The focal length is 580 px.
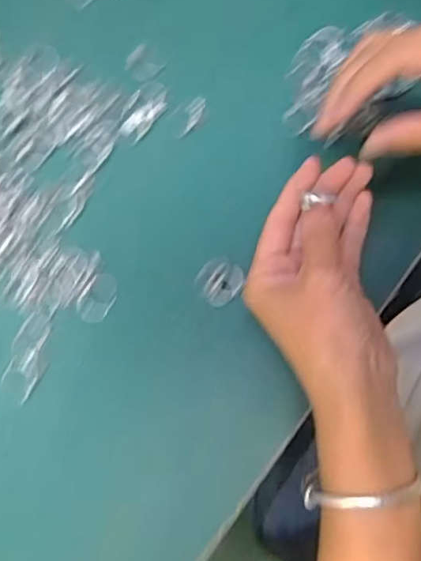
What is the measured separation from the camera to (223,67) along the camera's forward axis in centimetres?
40.2

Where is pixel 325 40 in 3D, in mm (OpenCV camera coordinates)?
(79, -164, 393)

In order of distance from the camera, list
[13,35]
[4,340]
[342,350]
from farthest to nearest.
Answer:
[13,35]
[4,340]
[342,350]

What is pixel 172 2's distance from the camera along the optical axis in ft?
1.364

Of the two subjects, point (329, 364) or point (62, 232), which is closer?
point (329, 364)

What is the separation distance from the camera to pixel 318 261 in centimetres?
29.0

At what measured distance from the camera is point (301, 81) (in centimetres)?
39.1

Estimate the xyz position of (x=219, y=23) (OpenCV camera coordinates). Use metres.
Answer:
(0.007, -0.181, 0.406)

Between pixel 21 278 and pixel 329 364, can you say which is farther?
pixel 21 278

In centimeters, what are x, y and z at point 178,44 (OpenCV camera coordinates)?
(-2.2, -16.4, 40.3)

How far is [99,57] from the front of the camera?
410 mm

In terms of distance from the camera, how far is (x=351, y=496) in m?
0.266

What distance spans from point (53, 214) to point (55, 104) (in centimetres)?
8.0

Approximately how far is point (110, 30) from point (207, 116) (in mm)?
99

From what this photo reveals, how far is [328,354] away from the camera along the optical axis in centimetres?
26.9

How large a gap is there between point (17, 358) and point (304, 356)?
0.193 meters

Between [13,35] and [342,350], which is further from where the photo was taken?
[13,35]

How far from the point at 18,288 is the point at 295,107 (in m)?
0.218

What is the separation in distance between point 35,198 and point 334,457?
9.96 inches

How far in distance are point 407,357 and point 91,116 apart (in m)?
0.276

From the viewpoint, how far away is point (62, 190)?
389mm

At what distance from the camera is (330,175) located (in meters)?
0.314

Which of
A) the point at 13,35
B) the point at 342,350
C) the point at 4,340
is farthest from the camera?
the point at 13,35
